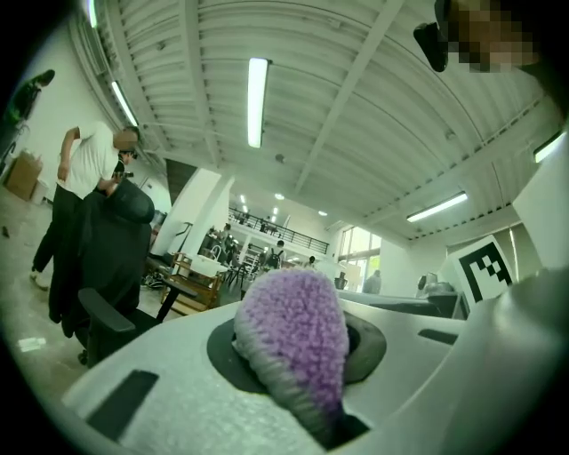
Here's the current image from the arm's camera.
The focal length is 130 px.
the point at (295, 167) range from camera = 8.2 feet
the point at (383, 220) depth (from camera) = 10.4 feet
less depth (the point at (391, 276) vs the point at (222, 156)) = the point at (222, 156)
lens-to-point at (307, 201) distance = 10.1 feet
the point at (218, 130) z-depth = 6.7 feet
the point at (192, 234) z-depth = 7.3 feet
